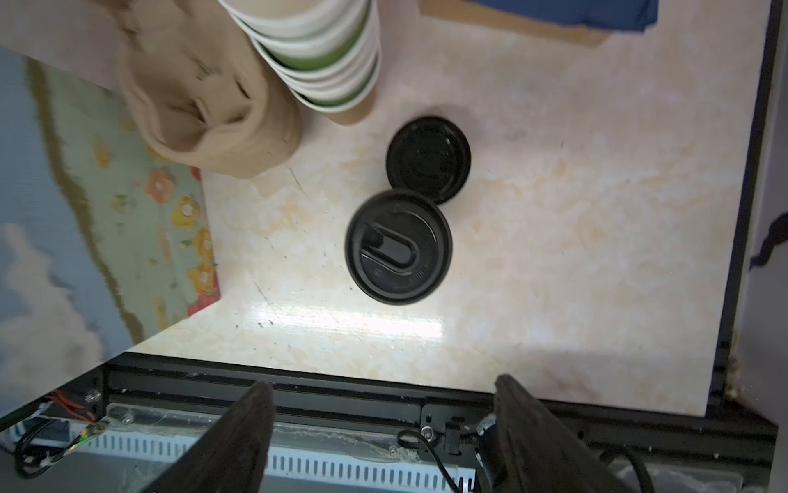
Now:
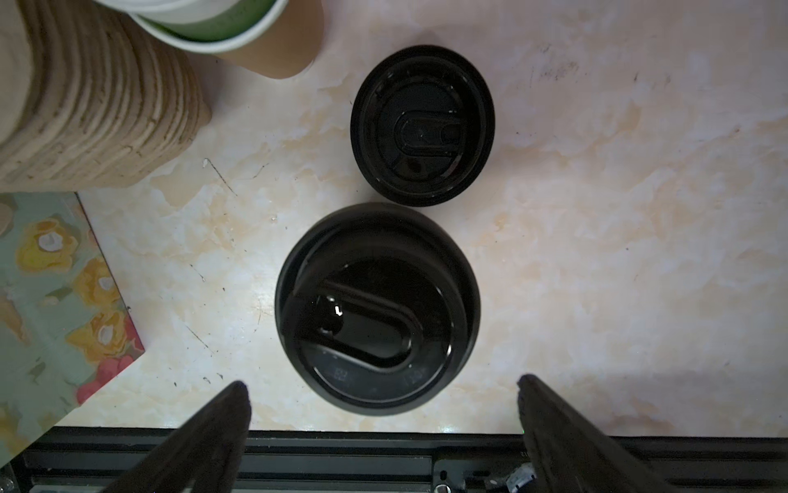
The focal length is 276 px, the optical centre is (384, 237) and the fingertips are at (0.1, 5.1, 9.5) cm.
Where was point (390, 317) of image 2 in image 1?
[406, 242]
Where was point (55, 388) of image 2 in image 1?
[179, 301]
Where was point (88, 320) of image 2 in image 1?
[197, 265]
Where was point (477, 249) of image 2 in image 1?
[460, 244]
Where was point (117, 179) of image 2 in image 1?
[249, 172]
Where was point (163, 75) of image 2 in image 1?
[294, 119]
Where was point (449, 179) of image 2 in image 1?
[442, 193]
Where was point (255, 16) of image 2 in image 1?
[352, 99]
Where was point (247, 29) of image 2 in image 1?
[346, 104]
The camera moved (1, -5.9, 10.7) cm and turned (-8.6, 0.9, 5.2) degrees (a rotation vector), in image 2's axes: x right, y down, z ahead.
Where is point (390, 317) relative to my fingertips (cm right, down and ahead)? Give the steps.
Match in image 1: (406, 242)
Lens distortion: small
With the camera's turn undone = (406, 242) rotated by (8.6, -0.9, -5.2) degrees = (400, 199)
Shift in y = 199 - 317 = -118 px
Pixels from centre = 199 - 237 = -38 px
Depth = (focal length * move down - pixels from centre * move ahead) / shift = (276 * (-5.9) - (-38) * 10.7) / (-118) = (-1628.4 - (-406.6)) / (-118) = -1221.8 / (-118) = 10.4 cm
Right of the camera ~ 0.3 cm
Down from the camera ~ 2.8 cm
From the fingertips = (right, down, depth) - fingertips = (0.3, 2.8, 10.4) - (0.1, 5.1, 9.5) = (0.2, -2.3, 0.9) cm
Would closing now pinch that exact spot? no
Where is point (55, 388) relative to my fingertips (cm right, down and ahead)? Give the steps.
Match in image 1: (179, 301)
Lens distortion: small
With the camera's turn undone = (179, 301) rotated by (8.6, -0.9, -5.2) degrees = (183, 277)
Shift in x = 183 - 55 = 128 px
Pixels from centre = 183 - 384 = -201 px
Depth = (focal length * move right - pixels from centre * move ahead) / shift = (276 * 1 - (-201) * 10.7) / 128 = (276 - (-2150.7)) / 128 = 2426.7 / 128 = 19.0 cm
Right of the camera ~ -22.6 cm
Down from the camera ~ 9.8 cm
From the fingertips = (right, down, depth) - fingertips = (-22.6, 9.8, 19.0) - (0.1, 5.1, 9.5) = (-22.7, 4.7, 9.5) cm
Would closing now pinch that exact spot? no
